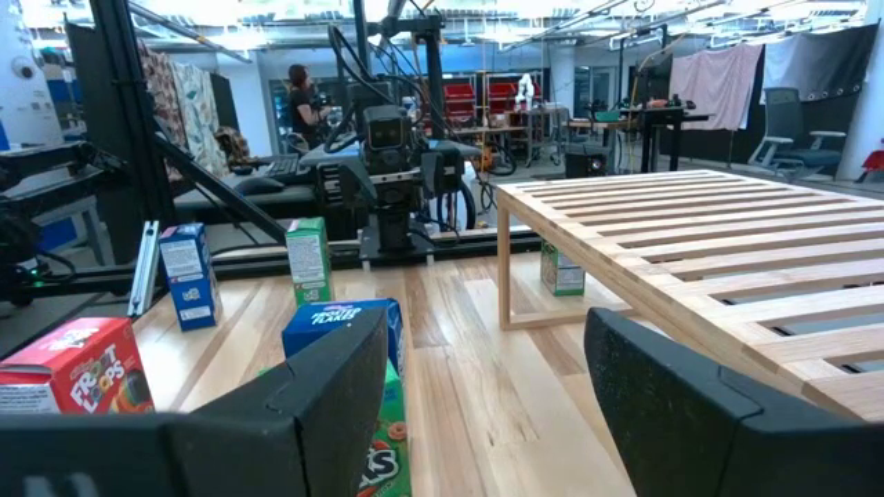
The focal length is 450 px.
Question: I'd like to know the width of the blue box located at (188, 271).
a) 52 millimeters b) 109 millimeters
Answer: a

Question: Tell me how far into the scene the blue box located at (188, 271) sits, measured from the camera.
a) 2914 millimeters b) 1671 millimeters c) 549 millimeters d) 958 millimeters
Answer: c

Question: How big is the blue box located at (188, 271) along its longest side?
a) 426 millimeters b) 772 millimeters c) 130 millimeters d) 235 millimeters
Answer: c

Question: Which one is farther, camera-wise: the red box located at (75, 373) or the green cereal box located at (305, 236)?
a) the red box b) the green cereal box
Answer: b

